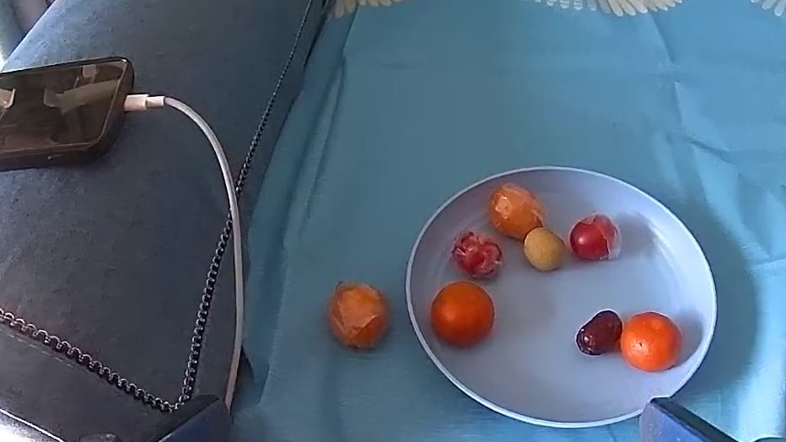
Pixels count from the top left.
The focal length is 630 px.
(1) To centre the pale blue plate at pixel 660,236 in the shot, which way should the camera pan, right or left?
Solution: right
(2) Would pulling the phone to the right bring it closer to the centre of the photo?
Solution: yes
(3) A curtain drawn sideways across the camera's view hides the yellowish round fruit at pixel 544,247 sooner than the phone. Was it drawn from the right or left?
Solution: right
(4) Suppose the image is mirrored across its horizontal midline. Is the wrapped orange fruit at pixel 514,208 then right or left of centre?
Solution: right
